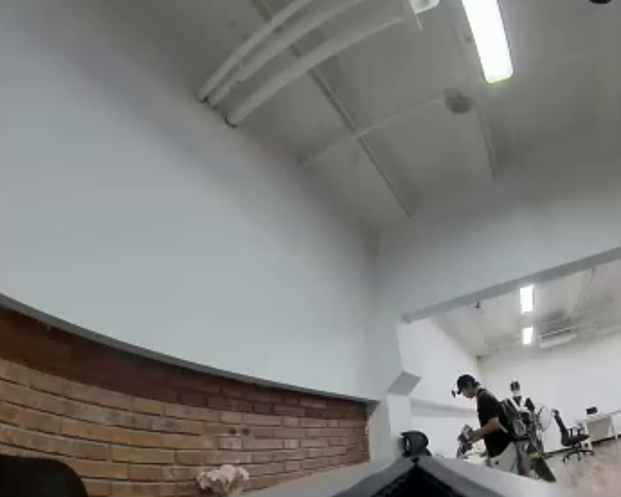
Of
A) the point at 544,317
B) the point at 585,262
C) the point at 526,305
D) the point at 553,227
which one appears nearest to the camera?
the point at 585,262

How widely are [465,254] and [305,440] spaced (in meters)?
1.892

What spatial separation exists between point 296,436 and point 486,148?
261.5cm

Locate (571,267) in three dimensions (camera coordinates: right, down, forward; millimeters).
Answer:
(1952, 31, 1454)

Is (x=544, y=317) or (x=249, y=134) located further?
(x=544, y=317)

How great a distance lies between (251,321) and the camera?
1334 millimetres

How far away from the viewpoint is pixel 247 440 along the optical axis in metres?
1.121

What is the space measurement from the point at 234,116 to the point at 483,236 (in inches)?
81.24

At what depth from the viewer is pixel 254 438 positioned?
45.26 inches

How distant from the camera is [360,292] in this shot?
7.545 feet

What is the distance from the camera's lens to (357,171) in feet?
7.967

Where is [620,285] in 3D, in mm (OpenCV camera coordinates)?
(5415, 303, 2781)

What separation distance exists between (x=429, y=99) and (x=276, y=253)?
143.1 cm

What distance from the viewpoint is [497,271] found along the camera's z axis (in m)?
1.788

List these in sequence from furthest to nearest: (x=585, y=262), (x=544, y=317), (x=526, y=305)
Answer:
(x=544, y=317) → (x=526, y=305) → (x=585, y=262)

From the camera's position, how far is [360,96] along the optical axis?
6.414 feet

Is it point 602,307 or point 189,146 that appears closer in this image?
point 189,146

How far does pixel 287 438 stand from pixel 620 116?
382.3 cm

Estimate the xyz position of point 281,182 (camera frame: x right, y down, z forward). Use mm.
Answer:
(-208, -458, 2024)

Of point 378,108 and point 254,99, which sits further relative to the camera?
point 378,108

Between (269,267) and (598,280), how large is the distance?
5114 mm

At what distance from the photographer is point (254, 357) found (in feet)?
4.081

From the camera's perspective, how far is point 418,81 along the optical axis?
1.778m
